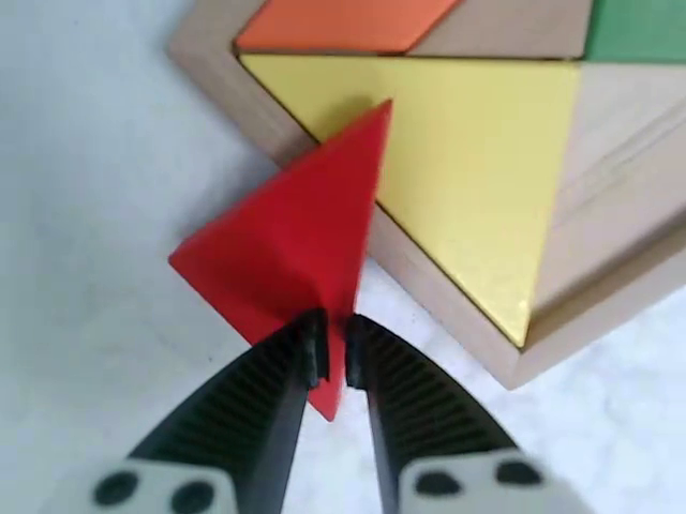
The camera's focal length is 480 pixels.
What's the range from the camera to the surface at (x=634, y=215)?
[a] 2.2 inches
[b] 4.7 inches
b
Find the real distance, not the image one, between the wooden tray near (x=205, y=48) and the surface at (x=619, y=474).
[a] 10.0 inches
[b] 7.0 inches
b
Let me know the depth of the wooden tray near (x=205, y=48).
[a] 2.2 inches
[b] 4.2 inches
b
What is the distance between the surface at (x=394, y=403) and the red triangle near (x=284, y=252), measured point to point?
[a] 1.0 inches
[b] 2.0 inches
b
quick q: the surface at (x=256, y=493) farther from cam than the red triangle near (x=284, y=252)?
[a] Yes
[b] No
b
Give me the range from the camera to the surface at (x=531, y=269).
[a] 10.1 inches
[b] 4.9 inches
b
